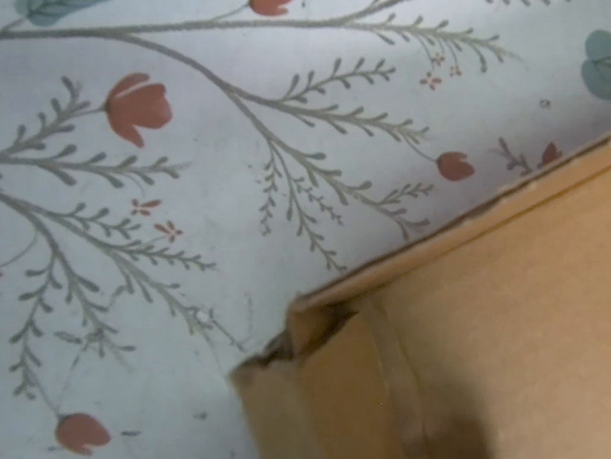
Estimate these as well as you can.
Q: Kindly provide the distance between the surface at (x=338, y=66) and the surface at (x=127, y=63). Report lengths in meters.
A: roughly 0.051m
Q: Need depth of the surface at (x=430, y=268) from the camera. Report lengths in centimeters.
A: roughly 10.1cm
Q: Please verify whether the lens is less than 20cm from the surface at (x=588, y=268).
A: yes
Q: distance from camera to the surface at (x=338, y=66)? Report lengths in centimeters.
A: roughly 11.0cm
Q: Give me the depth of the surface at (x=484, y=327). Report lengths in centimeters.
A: roughly 9.8cm
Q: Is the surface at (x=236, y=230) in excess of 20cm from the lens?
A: no
